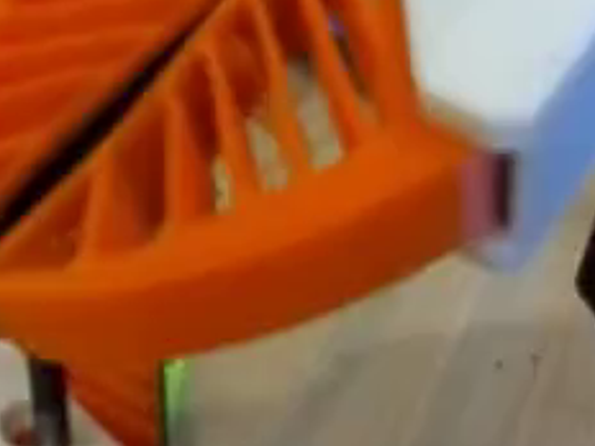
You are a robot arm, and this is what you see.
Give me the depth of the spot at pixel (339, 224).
The camera is 115 mm from the spot at pixel (339, 224).

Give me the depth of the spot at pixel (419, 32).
The camera is 120 mm from the spot at pixel (419, 32).

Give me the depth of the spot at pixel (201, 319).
The camera is 121 mm from the spot at pixel (201, 319).

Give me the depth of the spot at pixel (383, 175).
The camera is 117 mm from the spot at pixel (383, 175).

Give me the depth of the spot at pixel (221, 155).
The camera is 126 mm from the spot at pixel (221, 155).

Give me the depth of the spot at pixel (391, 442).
The camera is 385 mm from the spot at pixel (391, 442).

